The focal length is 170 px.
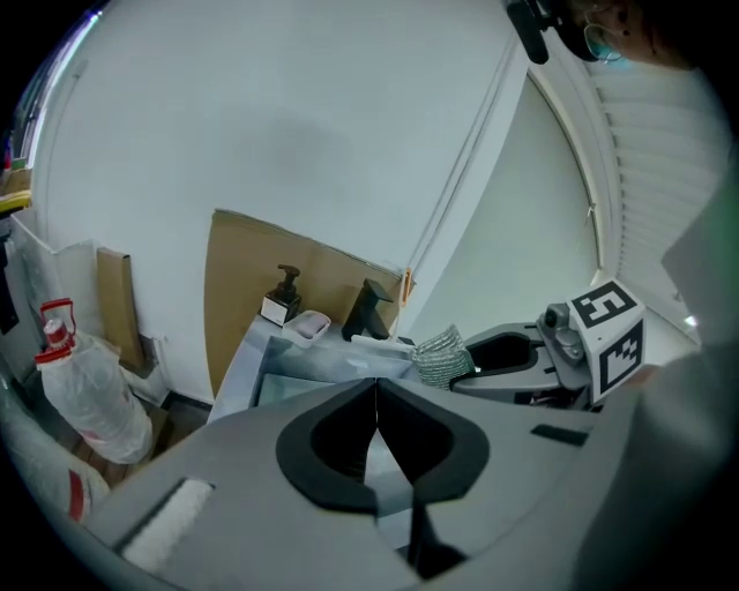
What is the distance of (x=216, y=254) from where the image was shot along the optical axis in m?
0.378

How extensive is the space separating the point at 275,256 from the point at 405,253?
0.383 metres

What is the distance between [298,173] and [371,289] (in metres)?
0.347

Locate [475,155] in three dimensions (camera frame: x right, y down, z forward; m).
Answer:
(0.338, -0.457, 0.430)

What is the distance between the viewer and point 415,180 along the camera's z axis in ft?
1.485

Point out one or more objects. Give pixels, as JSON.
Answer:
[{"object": "white wall", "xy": [290, 114]}]

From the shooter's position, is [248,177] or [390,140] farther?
[390,140]

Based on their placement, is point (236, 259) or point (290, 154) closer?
point (290, 154)

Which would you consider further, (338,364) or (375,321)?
(338,364)

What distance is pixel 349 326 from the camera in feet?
1.518

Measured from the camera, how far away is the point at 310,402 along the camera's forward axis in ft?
0.236

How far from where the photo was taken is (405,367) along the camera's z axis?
20.20 inches

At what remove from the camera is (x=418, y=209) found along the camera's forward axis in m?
0.492

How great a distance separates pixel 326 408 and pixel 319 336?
358 mm

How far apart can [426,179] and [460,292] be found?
0.486 m

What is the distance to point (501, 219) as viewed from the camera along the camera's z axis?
0.630 meters

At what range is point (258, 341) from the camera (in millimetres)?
321

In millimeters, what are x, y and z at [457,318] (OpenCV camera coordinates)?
(408, 111, 774)
